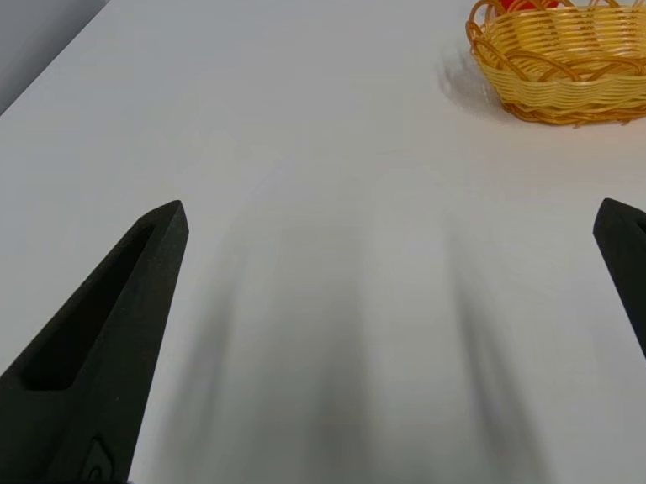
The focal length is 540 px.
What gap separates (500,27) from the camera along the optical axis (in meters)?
0.360

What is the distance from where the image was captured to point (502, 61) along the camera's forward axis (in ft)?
1.002

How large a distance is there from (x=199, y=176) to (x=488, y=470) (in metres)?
0.222

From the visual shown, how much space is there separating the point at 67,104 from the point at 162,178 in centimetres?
14.0

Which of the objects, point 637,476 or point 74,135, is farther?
point 74,135

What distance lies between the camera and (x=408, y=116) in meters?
0.346

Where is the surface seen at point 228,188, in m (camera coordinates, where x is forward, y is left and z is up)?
(0.307, 0.052, 0.030)

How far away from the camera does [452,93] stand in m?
0.364

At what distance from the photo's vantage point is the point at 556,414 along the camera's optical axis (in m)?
0.185

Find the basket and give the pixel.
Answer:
[610,58]

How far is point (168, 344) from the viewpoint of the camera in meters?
0.228

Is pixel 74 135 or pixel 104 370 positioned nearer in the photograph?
pixel 104 370

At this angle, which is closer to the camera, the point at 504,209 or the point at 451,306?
the point at 451,306

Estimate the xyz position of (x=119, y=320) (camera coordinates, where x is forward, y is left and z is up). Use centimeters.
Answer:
(8.6, 3.1, -1.2)

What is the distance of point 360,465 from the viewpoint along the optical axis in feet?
0.591

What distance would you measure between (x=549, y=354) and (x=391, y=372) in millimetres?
62

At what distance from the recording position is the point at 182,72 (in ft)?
1.406
